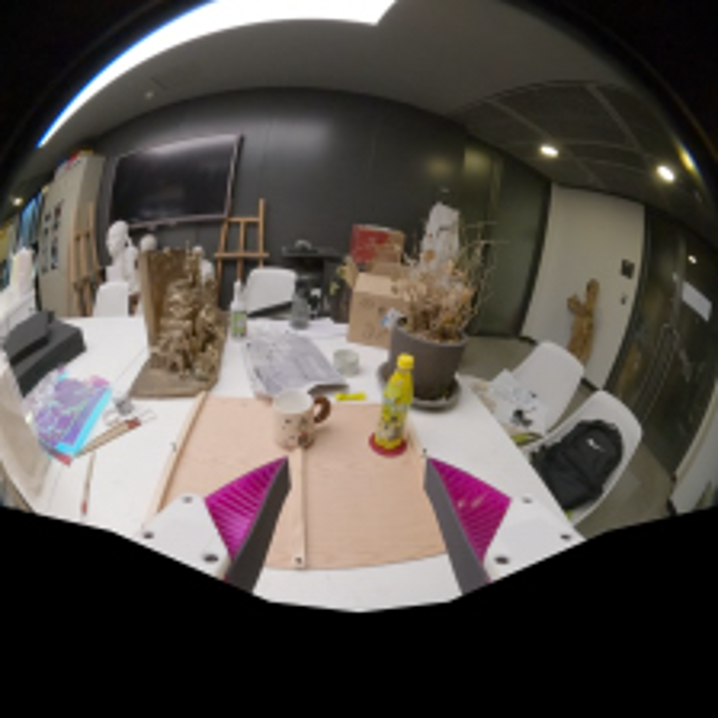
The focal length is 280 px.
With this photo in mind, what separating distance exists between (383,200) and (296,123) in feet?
3.946

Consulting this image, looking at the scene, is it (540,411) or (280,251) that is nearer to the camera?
(540,411)

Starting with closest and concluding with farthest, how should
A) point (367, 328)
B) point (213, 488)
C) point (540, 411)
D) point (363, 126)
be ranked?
1. point (213, 488)
2. point (367, 328)
3. point (540, 411)
4. point (363, 126)

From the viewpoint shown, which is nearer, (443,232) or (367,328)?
(367,328)

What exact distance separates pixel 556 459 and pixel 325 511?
39.25 inches

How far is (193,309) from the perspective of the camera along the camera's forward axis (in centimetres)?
77.7

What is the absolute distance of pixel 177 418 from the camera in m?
0.591

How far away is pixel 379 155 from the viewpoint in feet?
7.223

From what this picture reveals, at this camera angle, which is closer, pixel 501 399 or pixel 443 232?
pixel 501 399

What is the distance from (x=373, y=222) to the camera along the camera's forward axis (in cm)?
251.6

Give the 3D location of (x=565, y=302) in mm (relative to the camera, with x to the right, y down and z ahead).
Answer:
(2972, -795, 3164)

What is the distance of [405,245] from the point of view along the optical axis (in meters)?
2.722

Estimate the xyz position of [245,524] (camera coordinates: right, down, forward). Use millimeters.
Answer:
(-44, 65, 88)

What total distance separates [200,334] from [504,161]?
395.3 centimetres

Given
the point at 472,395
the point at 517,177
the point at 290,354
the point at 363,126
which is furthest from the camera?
the point at 517,177

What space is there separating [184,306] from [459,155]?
305.9cm

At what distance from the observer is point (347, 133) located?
202.7 cm

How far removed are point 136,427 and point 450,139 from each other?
11.206ft

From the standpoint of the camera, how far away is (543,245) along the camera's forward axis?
10.986ft

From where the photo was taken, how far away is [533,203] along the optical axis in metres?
2.985

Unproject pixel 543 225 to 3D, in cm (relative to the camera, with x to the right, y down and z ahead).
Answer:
(277.9, -199.7, 318.9)

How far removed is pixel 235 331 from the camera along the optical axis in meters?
0.995

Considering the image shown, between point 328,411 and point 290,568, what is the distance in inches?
14.48
